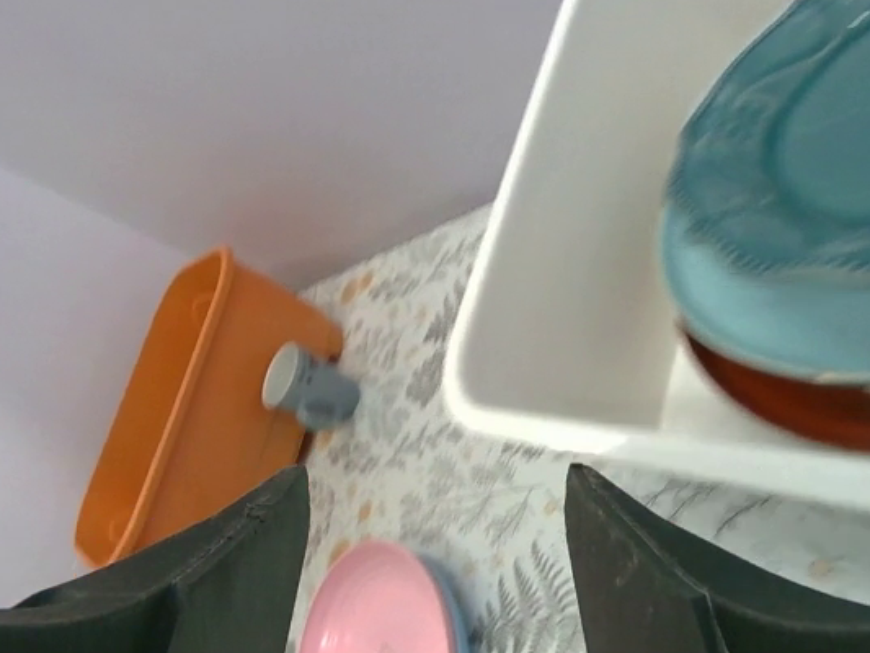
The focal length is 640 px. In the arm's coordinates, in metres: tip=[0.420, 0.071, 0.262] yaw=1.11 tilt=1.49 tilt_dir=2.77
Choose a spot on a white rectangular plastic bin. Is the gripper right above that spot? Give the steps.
White rectangular plastic bin: pixel (567, 358)
Where the gripper would land: (845, 640)
Offset right in the image ≈ -0.054 m
Offset up in the image ≈ 0.134 m
Image right, in the arm's axes = (cos(yaw), sin(yaw)) = (cos(1.11), sin(1.11)) = (0.445, 0.896)
Image up, in the arm's axes = (-sin(yaw), cos(yaw)) = (-0.896, 0.445)
Move = offset right * image right + offset up * image up = -0.054 * (0.445, 0.896) + 0.134 * (-0.896, 0.445) = (-0.144, 0.011) m
Target = tip + move = (0.420, 0.071) + (-0.144, 0.011) = (0.276, 0.082) m
Length of the move = sqrt((-0.144)^2 + 0.011^2) = 0.144 m
Lined up (within 0.02 m)? 0.144 >= 0.02, so no
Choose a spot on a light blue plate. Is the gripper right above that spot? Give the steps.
Light blue plate: pixel (792, 328)
Where the gripper would land: (845, 640)
Offset right in the image ≈ 0.051 m (as if seen from straight overhead; perspective puts the point's pixel left of the landing spot)
Offset up in the image ≈ 0.088 m
Image right, in the arm's axes = (cos(yaw), sin(yaw)) = (cos(1.11), sin(1.11)) = (0.445, 0.896)
Image up, in the arm's axes = (-sin(yaw), cos(yaw)) = (-0.896, 0.445)
Move = offset right * image right + offset up * image up = 0.051 * (0.445, 0.896) + 0.088 * (-0.896, 0.445) = (-0.056, 0.085) m
Target = tip + move = (0.420, 0.071) + (-0.056, 0.085) = (0.364, 0.156) m
Length of the move = sqrt((-0.056)^2 + 0.085^2) = 0.102 m
Lined up (within 0.02 m)? 0.102 >= 0.02, so no
